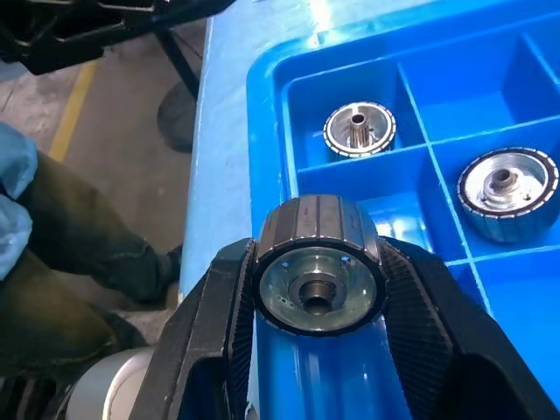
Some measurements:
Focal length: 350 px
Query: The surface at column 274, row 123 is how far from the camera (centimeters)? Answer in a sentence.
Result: Looking through the camera, the surface at column 274, row 123 is about 14.4 centimeters away.
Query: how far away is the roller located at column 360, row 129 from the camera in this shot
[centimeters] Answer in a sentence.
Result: The roller located at column 360, row 129 has a depth from the camera of 15.7 centimeters.
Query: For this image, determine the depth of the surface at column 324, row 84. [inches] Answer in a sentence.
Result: The surface at column 324, row 84 lies at roughly 6.5 inches from the camera.
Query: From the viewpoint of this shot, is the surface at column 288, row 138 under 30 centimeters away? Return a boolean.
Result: True
